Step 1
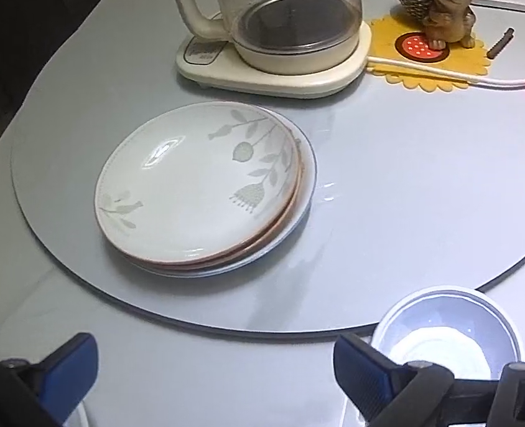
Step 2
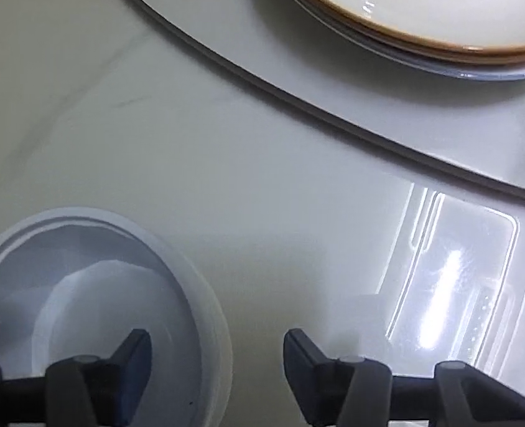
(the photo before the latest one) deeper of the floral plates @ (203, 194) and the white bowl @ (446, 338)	The floral plates.
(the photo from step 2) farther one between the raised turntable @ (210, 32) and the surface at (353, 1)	The raised turntable @ (210, 32).
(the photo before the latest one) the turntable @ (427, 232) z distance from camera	15.4 inches.
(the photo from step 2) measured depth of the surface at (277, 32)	9.4 inches.
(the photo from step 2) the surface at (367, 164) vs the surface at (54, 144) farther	The surface at (54, 144).
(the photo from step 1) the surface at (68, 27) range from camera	57.0 inches.
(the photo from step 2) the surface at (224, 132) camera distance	9.9 inches.
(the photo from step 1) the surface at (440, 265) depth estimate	14.6 inches.
